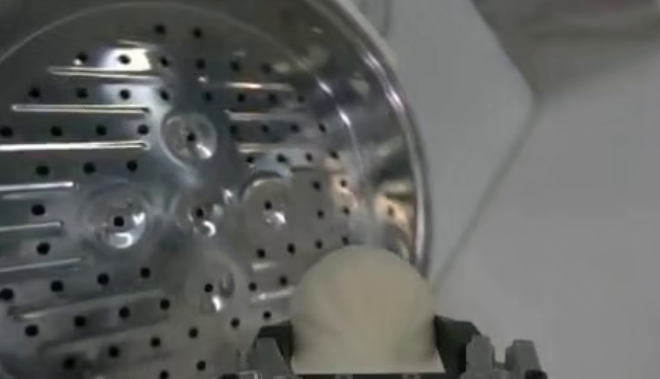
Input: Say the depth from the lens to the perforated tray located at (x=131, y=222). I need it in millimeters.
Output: 299mm
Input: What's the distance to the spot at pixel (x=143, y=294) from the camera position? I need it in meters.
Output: 0.299m
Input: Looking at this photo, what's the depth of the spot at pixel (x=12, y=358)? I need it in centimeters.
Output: 26.0cm
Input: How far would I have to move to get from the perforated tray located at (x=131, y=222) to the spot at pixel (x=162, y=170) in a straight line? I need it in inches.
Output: 1.6in
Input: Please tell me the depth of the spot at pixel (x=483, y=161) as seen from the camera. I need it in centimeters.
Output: 67.4cm
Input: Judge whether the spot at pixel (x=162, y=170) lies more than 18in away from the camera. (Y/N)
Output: N
